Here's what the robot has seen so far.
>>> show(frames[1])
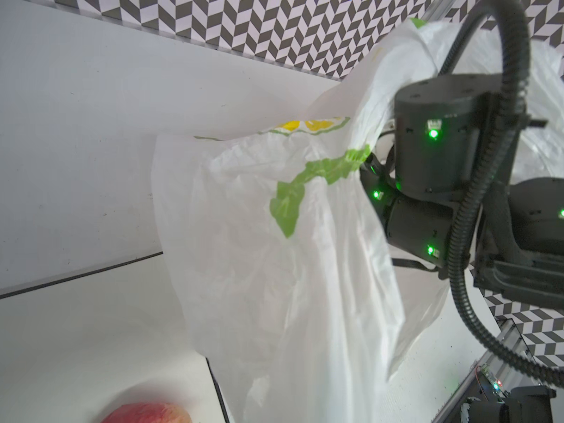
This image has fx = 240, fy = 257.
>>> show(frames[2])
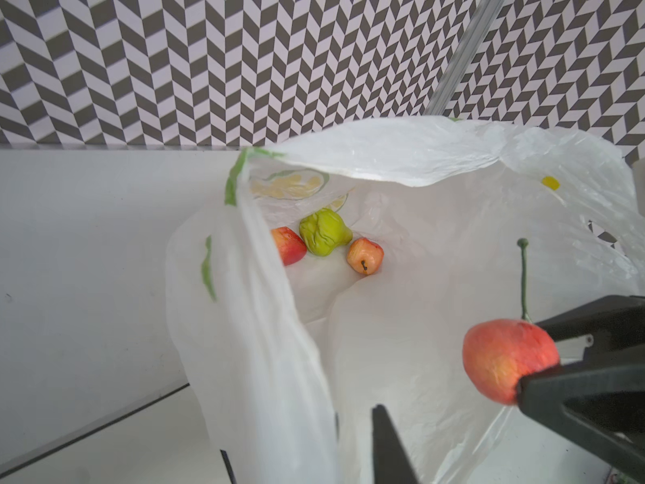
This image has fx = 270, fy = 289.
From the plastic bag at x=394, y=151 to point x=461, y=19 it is 0.65 m.
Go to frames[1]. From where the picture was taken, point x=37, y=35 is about 0.38 m away.
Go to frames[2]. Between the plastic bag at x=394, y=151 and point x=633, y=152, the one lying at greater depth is point x=633, y=152.
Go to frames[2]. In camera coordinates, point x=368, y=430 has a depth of 0.28 m.
